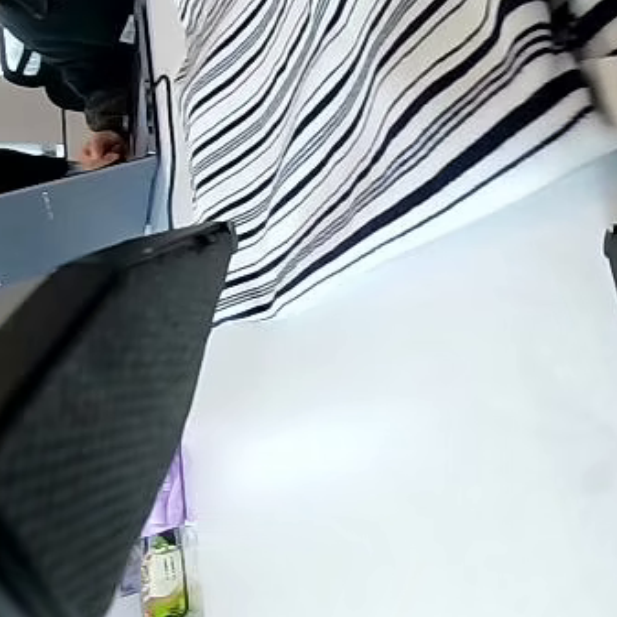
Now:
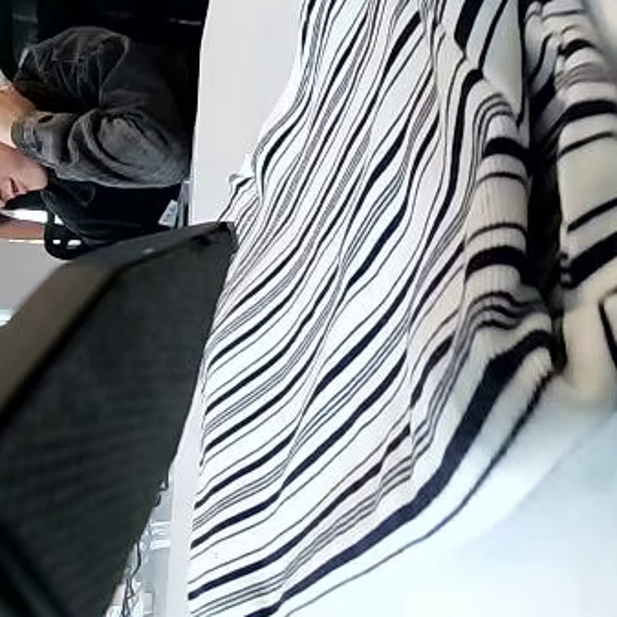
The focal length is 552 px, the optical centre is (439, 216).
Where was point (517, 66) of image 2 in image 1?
moved
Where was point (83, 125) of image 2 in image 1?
out of view
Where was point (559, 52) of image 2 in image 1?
moved
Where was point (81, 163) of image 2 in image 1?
out of view
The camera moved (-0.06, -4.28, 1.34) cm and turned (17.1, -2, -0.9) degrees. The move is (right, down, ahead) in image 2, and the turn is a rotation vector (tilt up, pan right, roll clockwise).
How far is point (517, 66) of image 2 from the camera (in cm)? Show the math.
In image 1: it moved, so can't triangulate
Estimated depth ≈ 10.2 cm
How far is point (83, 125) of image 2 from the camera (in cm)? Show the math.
In image 1: out of view, so can't triangulate
Estimated depth ≈ 89.2 cm
